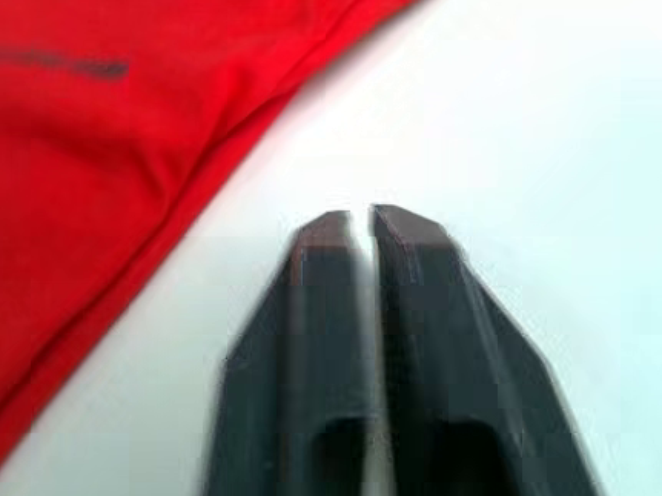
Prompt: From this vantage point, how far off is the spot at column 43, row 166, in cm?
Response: It's roughly 12.9 centimeters from the lens.

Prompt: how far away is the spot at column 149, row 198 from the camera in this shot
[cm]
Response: Roughly 12.5 centimeters from the viewpoint.

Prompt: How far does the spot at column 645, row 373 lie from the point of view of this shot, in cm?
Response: Depth: 9.5 centimeters.

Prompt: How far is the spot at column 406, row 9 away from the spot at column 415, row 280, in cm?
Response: That's roughly 11.3 centimeters.

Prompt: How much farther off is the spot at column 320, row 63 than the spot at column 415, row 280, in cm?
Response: Estimated 7.0 centimeters.

